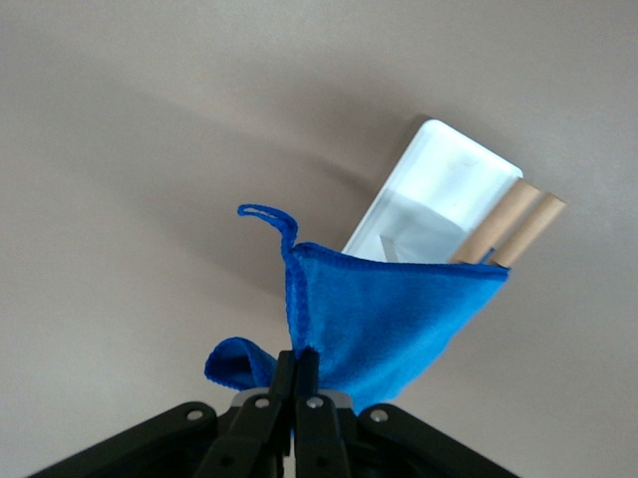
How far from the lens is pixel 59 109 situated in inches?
13.20

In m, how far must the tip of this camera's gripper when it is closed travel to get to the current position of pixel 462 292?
0.097

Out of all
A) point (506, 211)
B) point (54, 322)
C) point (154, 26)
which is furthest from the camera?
point (54, 322)

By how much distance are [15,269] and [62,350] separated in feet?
0.368

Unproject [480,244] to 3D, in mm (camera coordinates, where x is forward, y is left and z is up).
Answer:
(240, -99, -1)

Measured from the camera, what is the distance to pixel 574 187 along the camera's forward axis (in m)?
0.363

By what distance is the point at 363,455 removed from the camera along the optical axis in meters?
0.108

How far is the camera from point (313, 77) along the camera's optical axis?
323 millimetres

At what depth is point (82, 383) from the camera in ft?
1.571

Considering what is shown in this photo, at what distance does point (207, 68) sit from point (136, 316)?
11.00 inches

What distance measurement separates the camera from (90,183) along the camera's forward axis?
0.366m

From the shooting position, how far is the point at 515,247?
272 mm

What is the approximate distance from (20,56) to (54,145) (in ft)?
0.240

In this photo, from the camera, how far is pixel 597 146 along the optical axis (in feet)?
1.134

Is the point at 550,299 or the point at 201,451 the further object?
the point at 550,299

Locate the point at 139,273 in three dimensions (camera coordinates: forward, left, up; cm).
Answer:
(40.9, 19.5, -3.2)

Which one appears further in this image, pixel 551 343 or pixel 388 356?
pixel 551 343

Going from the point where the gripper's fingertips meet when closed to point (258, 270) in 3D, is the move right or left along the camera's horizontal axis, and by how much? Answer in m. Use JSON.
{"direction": "left", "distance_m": 0.056}

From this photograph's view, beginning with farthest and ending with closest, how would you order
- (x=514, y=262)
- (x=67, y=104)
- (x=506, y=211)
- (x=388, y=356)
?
(x=514, y=262) → (x=67, y=104) → (x=506, y=211) → (x=388, y=356)

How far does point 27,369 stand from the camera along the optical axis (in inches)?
18.46

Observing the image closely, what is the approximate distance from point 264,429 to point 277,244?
0.294 m

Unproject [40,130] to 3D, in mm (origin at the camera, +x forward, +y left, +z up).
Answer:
(344, 253, 101)

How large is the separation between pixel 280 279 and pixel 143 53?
0.241 metres

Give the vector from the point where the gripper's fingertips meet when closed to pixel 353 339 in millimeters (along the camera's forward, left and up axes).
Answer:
(11, -25, 19)

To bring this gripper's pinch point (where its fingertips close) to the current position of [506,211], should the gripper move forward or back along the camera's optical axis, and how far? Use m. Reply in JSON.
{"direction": "forward", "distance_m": 0.065}

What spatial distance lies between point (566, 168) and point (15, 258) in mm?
556

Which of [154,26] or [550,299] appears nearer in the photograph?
[154,26]
